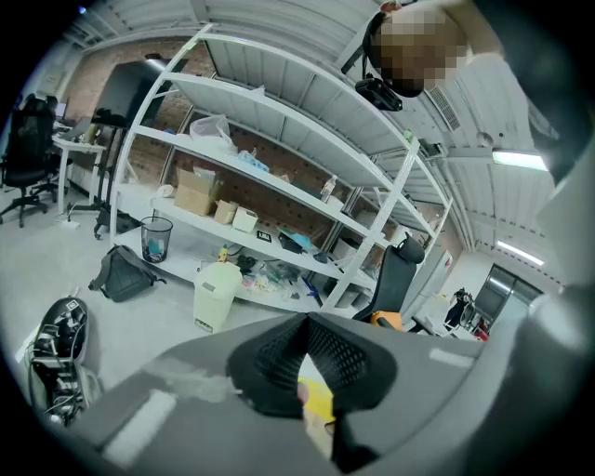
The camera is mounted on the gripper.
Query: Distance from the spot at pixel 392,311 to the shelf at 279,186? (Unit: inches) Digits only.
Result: 46.9
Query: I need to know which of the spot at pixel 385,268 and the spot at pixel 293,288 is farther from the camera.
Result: spot at pixel 293,288
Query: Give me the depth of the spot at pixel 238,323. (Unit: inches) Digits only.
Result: 34.0
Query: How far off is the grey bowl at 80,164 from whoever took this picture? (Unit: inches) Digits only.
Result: Not visible
